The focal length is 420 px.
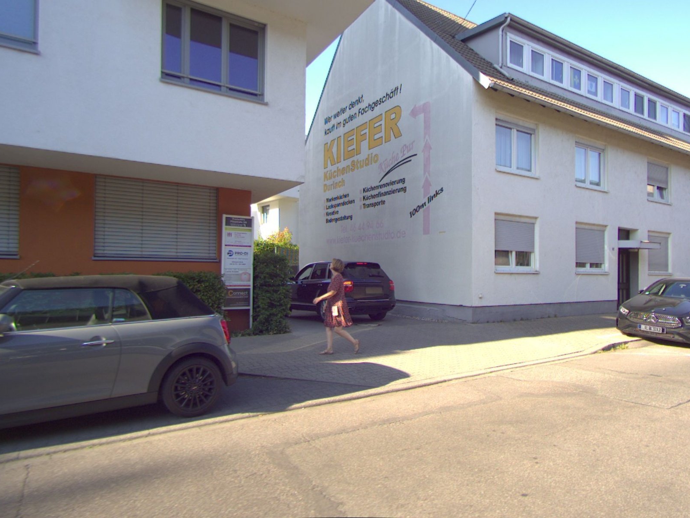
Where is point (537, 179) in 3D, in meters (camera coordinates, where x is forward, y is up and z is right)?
(12.87, 2.32, 5.87)

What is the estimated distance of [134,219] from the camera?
8658 mm

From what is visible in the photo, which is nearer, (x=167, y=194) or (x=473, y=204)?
(x=167, y=194)

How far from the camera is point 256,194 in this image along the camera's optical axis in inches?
444

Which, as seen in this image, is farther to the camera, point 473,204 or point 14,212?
point 473,204

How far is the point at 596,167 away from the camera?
49.5ft

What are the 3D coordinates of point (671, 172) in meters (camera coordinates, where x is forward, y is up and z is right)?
(17.40, 3.44, 13.56)

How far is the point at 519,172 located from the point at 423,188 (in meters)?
2.81

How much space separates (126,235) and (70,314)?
5.03m

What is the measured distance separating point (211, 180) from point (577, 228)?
1174cm

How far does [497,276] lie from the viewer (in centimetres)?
1193

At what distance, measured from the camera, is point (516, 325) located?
10.3 m

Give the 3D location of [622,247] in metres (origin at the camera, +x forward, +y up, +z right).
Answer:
(15.94, 0.44, 10.56)

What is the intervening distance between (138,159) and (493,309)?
9.44 meters

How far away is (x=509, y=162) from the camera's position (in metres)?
12.5

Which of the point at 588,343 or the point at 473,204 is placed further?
the point at 473,204

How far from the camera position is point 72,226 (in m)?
8.05

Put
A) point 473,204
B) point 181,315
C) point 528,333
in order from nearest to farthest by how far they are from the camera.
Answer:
point 181,315, point 528,333, point 473,204

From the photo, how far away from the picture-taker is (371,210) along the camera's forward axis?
1540cm

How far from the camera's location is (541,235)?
13.0 meters

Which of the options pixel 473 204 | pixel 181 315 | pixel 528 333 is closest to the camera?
pixel 181 315

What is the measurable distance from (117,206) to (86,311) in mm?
5032

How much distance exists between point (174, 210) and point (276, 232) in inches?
767
